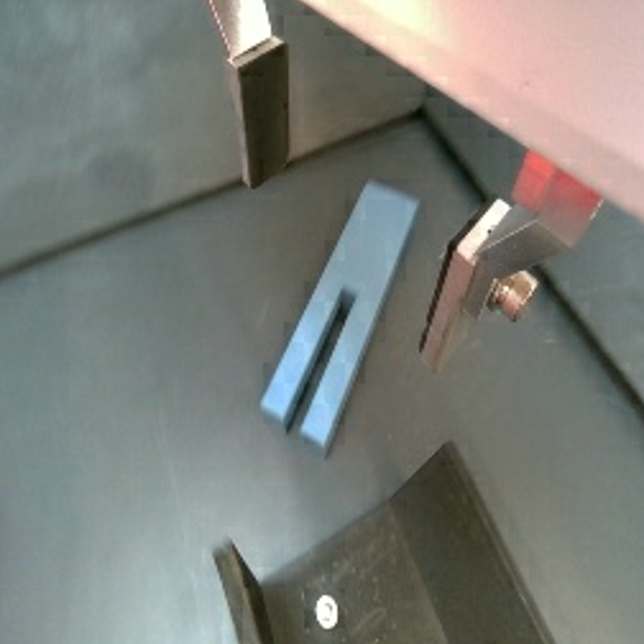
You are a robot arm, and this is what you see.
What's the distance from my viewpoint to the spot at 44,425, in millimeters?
228 millimeters

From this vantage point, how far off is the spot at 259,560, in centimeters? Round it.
20 centimeters

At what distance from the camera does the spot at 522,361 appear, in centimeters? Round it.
25 centimeters

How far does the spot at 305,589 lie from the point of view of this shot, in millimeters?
186 millimeters

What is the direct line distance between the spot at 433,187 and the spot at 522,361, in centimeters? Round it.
12 centimeters

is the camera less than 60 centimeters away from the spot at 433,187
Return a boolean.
true

